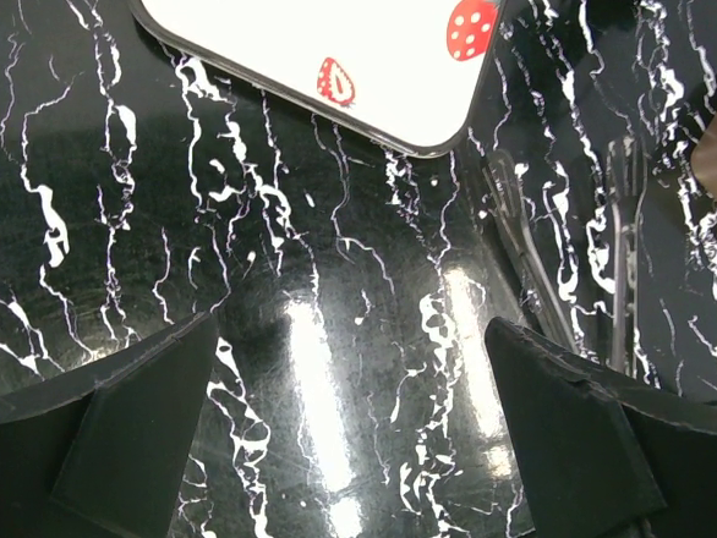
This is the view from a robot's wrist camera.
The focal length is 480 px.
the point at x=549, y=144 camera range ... 419 mm
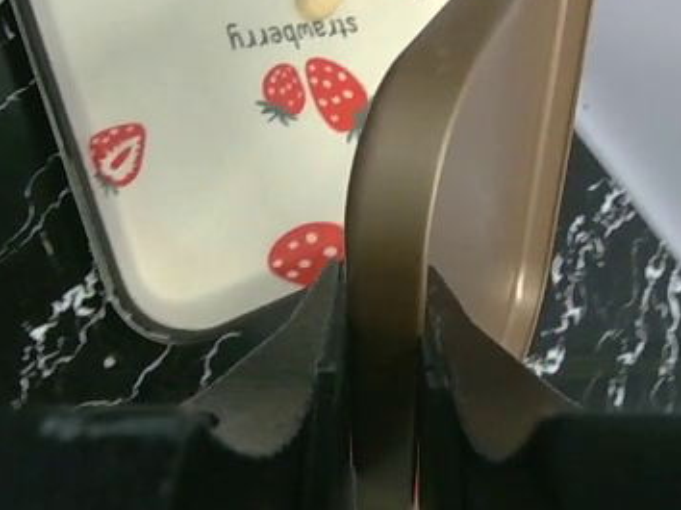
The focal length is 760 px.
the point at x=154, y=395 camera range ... 403 mm
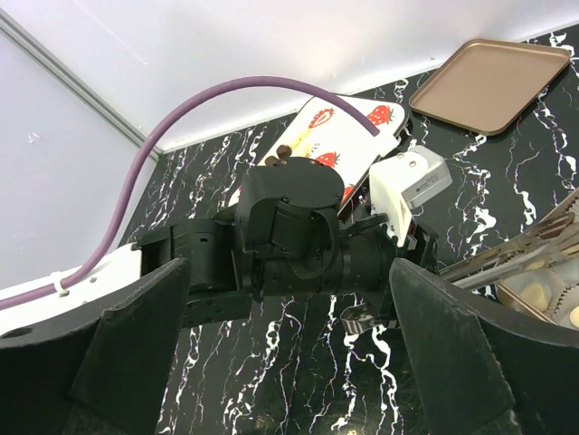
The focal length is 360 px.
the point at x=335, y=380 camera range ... 464 mm
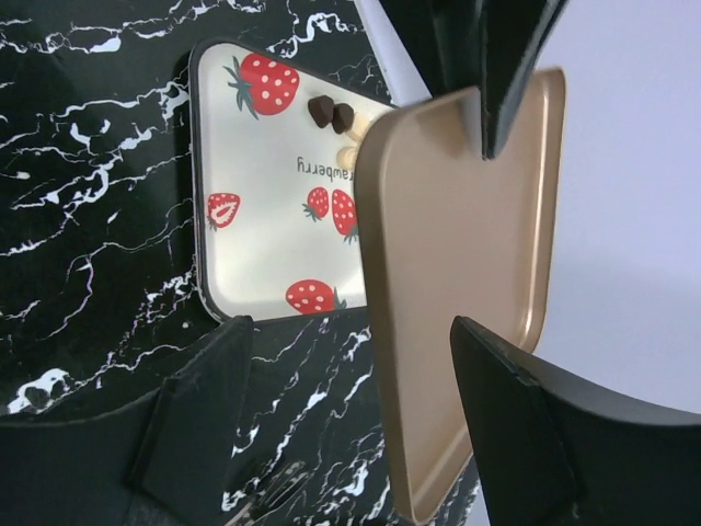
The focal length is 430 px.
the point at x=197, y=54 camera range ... 370 mm
